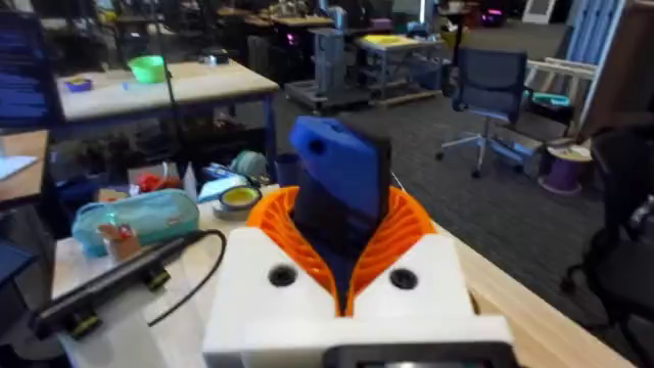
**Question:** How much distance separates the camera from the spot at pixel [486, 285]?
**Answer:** approx. 748 millimetres

